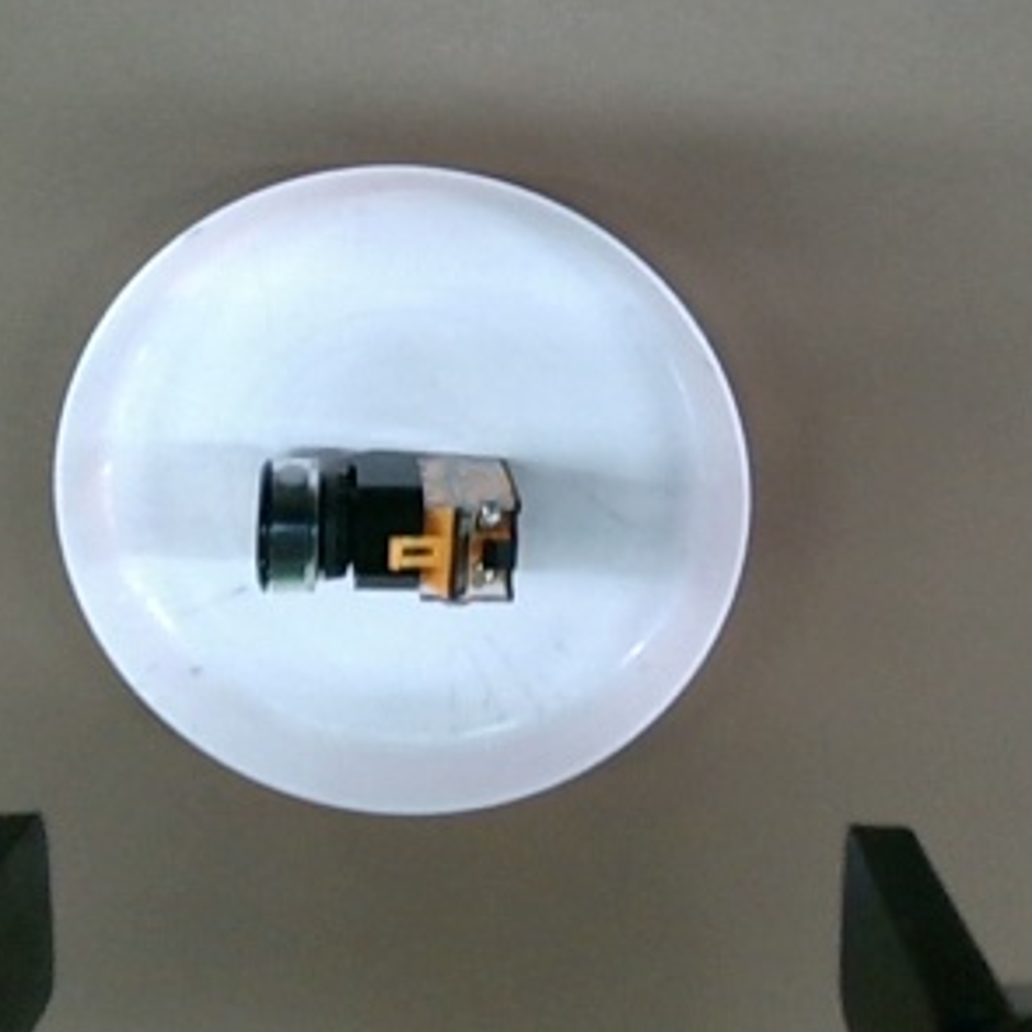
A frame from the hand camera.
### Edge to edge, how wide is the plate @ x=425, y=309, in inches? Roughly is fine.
For the plate @ x=425, y=309, the width is 7 in.

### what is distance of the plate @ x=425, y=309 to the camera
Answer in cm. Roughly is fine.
Relative to the camera, the plate @ x=425, y=309 sits at a depth of 36 cm.

